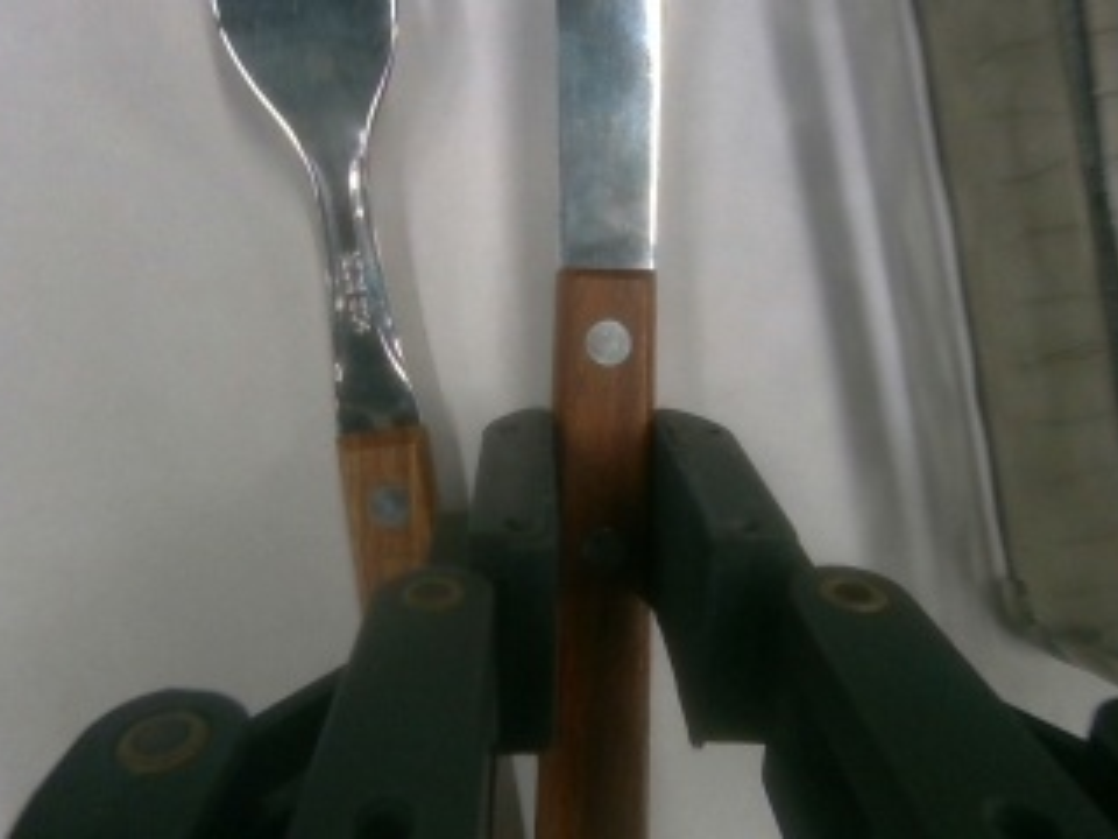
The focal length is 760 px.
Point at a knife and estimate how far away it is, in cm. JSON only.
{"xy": [592, 763], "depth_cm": 9.0}
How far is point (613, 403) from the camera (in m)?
0.089
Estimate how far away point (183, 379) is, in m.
0.115
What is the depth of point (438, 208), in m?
0.116
